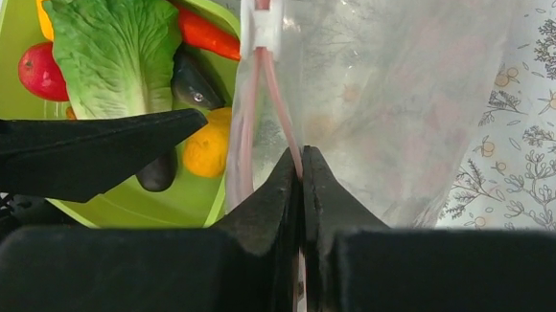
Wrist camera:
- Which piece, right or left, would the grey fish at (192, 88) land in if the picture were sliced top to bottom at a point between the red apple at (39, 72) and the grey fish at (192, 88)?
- right
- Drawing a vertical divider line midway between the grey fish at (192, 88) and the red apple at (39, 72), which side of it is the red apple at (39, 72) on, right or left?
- left
